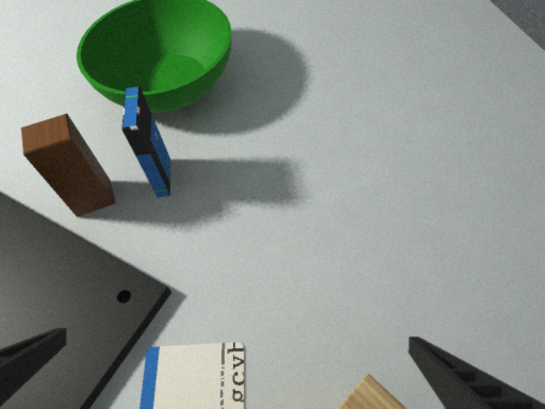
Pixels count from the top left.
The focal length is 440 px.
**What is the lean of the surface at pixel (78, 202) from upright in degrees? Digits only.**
0

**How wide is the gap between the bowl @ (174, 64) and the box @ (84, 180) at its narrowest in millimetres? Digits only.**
42

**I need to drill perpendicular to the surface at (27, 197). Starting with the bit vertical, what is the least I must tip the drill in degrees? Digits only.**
0

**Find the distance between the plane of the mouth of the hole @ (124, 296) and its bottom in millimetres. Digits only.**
6

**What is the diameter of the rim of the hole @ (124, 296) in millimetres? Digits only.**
8

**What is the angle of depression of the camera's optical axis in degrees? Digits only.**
57

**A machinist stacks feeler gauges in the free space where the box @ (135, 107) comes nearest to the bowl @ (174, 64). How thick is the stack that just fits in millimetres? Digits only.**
22

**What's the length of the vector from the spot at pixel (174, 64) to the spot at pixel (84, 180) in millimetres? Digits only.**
143

